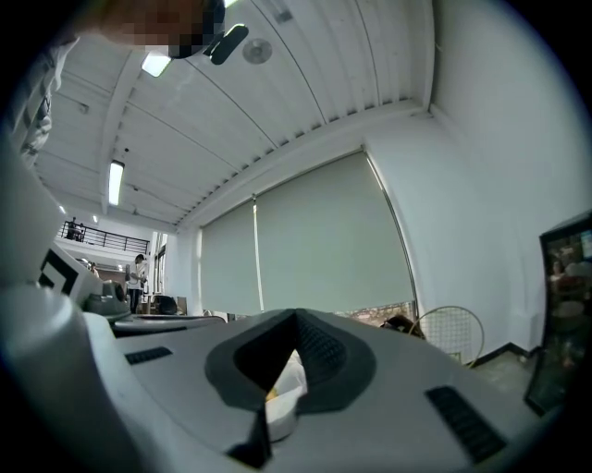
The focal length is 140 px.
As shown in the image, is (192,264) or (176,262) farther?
(176,262)

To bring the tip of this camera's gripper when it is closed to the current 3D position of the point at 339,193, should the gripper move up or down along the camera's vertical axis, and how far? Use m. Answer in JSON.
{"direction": "up", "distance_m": 0.571}

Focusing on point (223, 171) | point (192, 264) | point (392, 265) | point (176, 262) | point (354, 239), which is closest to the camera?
point (392, 265)

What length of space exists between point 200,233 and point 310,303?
2.912 m

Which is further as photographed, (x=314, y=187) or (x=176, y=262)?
(x=176, y=262)

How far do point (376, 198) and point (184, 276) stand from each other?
3795mm

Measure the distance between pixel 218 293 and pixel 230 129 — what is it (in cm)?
247.6

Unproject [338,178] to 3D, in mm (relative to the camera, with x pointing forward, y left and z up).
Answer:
(1502, -505, 713)

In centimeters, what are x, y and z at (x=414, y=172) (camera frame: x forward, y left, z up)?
(94.2, -107.6, 60.7)

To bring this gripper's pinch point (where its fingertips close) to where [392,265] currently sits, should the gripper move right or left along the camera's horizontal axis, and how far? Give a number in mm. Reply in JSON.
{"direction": "right", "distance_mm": 896}

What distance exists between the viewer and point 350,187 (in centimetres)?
141.8

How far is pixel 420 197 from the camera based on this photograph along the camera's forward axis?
90.1 centimetres

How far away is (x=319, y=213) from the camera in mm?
1542

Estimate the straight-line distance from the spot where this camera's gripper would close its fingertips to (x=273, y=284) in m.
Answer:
1.668

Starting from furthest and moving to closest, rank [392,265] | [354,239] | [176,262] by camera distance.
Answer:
[176,262]
[354,239]
[392,265]

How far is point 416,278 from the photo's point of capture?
917 millimetres

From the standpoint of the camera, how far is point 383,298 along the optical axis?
1.078 m

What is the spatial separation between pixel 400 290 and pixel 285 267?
4.008 ft

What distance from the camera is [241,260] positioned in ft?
6.621

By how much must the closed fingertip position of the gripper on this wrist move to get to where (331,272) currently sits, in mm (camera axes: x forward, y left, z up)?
(1256, -380, -275)

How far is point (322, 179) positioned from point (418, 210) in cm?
108.7

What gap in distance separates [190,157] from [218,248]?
1.574 metres

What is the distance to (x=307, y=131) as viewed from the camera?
1488mm

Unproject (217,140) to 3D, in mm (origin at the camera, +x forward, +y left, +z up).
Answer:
(1372, 950, 1226)

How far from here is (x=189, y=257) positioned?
103.07 inches

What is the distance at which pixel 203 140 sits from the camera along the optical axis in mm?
1307
